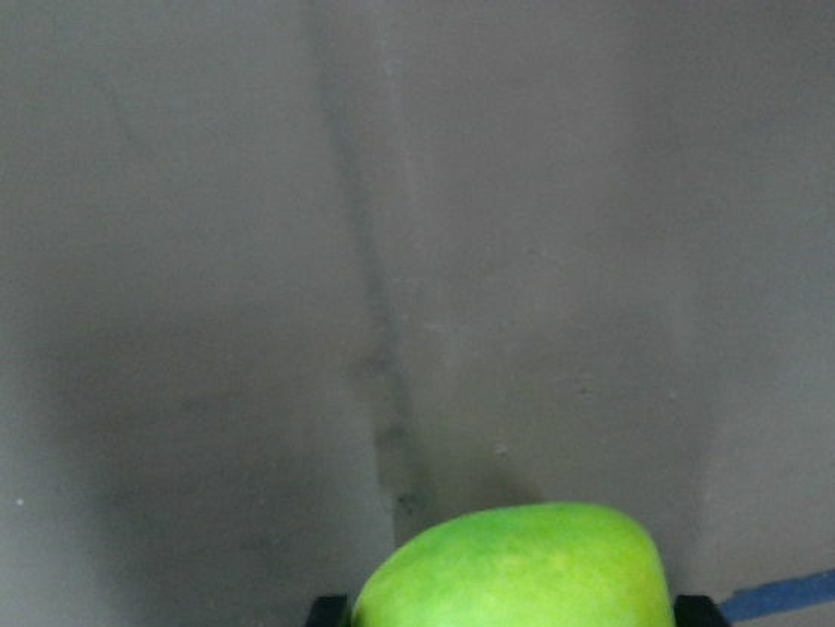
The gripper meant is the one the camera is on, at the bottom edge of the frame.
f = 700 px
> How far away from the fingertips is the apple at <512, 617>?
1.3 inches
